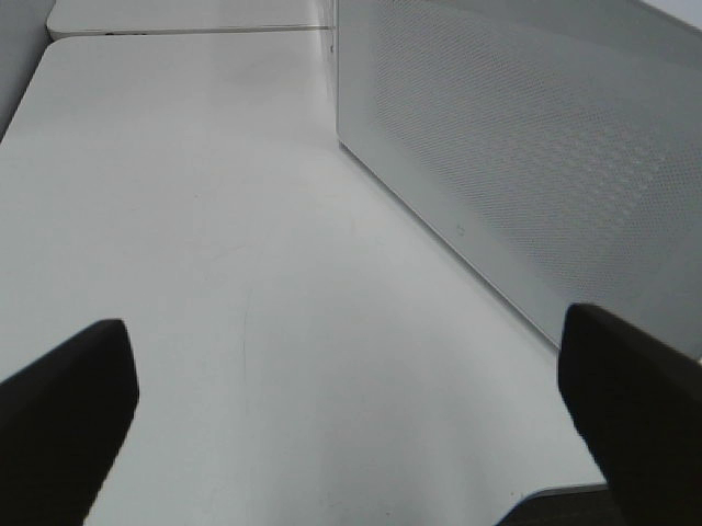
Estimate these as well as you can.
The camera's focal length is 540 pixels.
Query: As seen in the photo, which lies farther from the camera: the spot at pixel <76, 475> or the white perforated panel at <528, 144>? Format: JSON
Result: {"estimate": "white perforated panel at <528, 144>"}
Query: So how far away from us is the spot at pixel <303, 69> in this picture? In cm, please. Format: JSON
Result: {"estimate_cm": 65.1}
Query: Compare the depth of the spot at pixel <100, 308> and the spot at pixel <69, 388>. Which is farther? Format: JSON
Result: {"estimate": "spot at pixel <100, 308>"}
